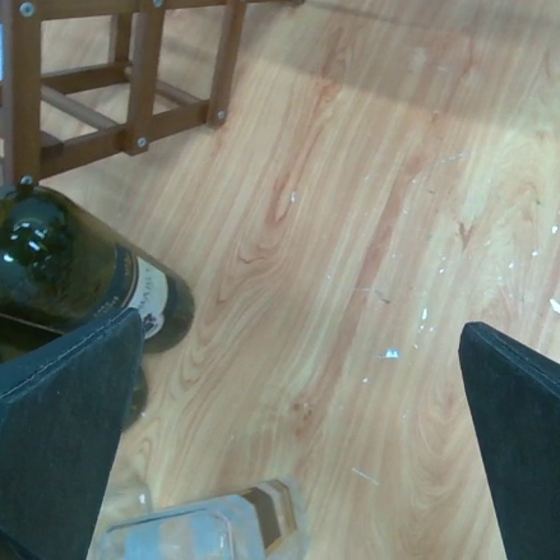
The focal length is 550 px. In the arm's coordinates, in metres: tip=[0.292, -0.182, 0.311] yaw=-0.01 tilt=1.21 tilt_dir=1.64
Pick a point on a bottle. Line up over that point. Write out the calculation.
Bottle: at (46, 265)
Going straight down, the gripper lands at: (379, 407)
Gap right in the picture ≈ -0.158 m
Gap up in the picture ≈ 0.056 m
Picture right, in the arm's axes = (cos(yaw), sin(yaw)) = (cos(-0.01), sin(-0.01)) = (1.000, -0.010)
Picture up, in the arm's axes = (-sin(yaw), cos(yaw)) = (0.010, 1.000)
Move = gap right × picture right + gap up × picture up = -0.158 × (1.000, -0.010) + 0.056 × (0.010, 1.000) = (-0.157, 0.058) m
New position = tip + move = (0.292, -0.182) + (-0.157, 0.058) = (0.135, -0.124) m
Length of the move = √((-0.157)² + 0.058²) = 0.167 m
Lined up already (within 0.02 m)? 0.167 ≥ 0.02, so no
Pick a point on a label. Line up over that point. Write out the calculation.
Label: at (151, 282)
Going straight down, the gripper lands at: (379, 407)
Gap right in the picture ≈ -0.147 m
Gap up in the picture ≈ 0.076 m
Picture right, in the arm's axes = (cos(yaw), sin(yaw)) = (cos(-0.01), sin(-0.01)) = (1.000, -0.010)
Picture up, in the arm's axes = (-sin(yaw), cos(yaw)) = (0.010, 1.000)
Move = gap right × picture right + gap up × picture up = -0.147 × (1.000, -0.010) + 0.076 × (0.010, 1.000) = (-0.146, 0.077) m
New position = tip + move = (0.292, -0.182) + (-0.146, 0.077) = (0.146, -0.105) m
Length of the move = √((-0.146)² + 0.077²) = 0.165 m
Lined up already (within 0.02 m)? 0.165 ≥ 0.02, so no
